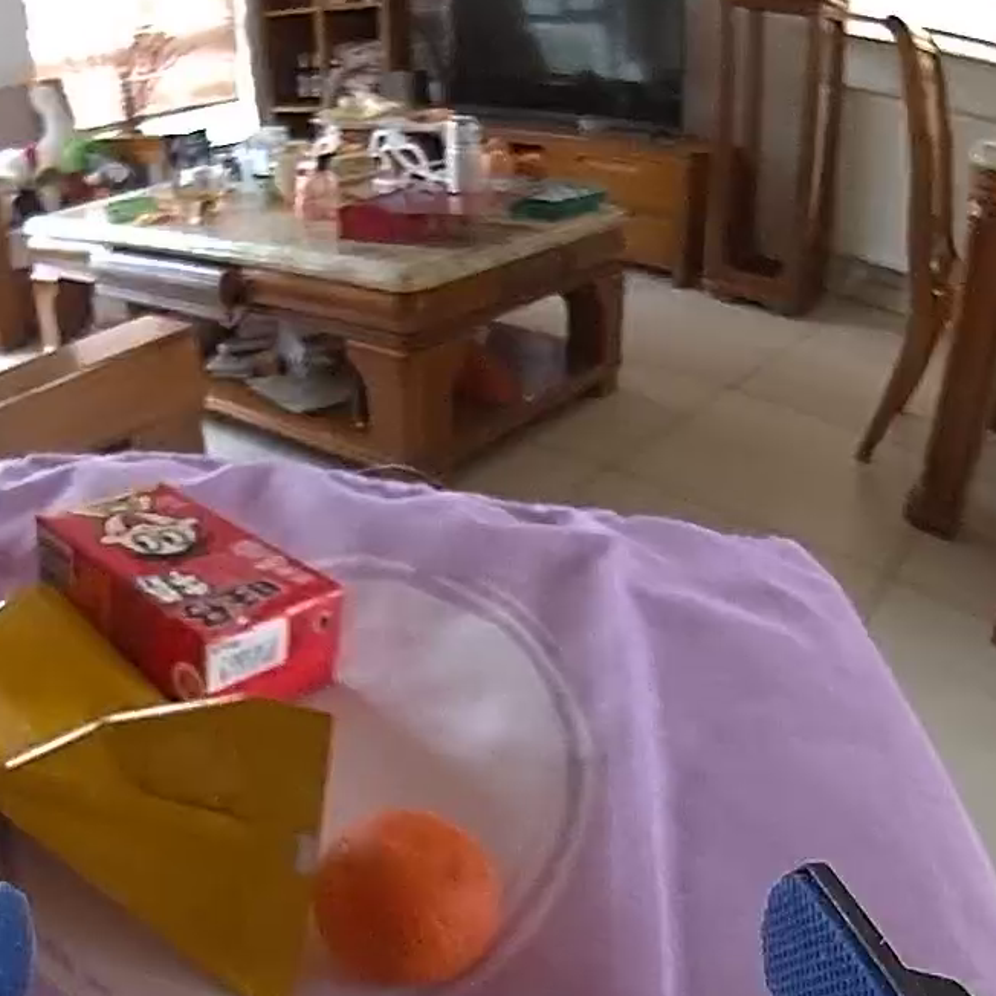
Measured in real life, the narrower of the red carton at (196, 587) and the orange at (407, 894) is the orange.
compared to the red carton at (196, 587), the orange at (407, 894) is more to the right in this shot.
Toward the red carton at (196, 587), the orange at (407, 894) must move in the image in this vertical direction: up.
